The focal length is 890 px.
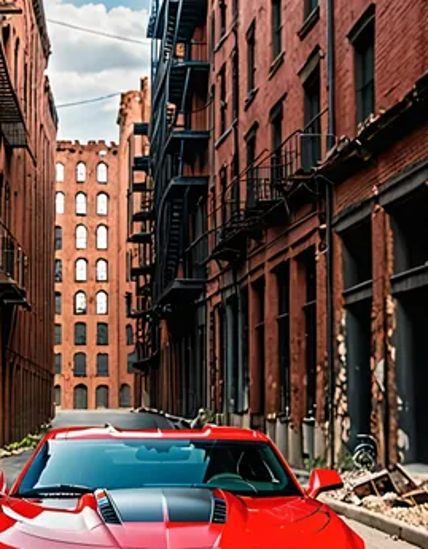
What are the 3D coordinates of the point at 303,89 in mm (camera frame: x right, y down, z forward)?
(2130, -4430, 21967)

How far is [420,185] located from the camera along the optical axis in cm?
1429

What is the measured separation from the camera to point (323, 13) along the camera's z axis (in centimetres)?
2042

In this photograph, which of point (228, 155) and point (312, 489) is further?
point (228, 155)

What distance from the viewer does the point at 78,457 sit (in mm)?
5256

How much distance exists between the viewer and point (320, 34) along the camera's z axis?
2070 centimetres

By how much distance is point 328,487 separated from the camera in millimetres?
5271

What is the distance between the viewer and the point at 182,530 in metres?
3.99

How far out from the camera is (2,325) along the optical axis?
29.6 meters

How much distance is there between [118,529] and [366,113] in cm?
1505

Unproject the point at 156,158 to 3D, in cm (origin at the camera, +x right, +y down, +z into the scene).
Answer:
(-327, -658, 5104)

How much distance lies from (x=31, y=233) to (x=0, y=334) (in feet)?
41.8

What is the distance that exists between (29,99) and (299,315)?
22.8m

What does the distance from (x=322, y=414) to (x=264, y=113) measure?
10.00 m

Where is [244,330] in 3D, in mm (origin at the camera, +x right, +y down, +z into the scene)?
(957, 1779, 28401)

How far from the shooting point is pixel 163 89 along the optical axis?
43012mm

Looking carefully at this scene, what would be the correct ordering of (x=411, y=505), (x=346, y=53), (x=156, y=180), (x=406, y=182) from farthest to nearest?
(x=156, y=180) > (x=346, y=53) > (x=406, y=182) > (x=411, y=505)

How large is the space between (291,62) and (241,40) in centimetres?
715

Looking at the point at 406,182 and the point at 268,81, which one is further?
the point at 268,81

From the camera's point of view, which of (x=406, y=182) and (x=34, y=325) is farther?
(x=34, y=325)

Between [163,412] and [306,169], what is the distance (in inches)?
1257

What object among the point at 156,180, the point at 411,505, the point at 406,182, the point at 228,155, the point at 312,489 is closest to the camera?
the point at 312,489

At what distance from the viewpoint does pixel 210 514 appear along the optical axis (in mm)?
4239
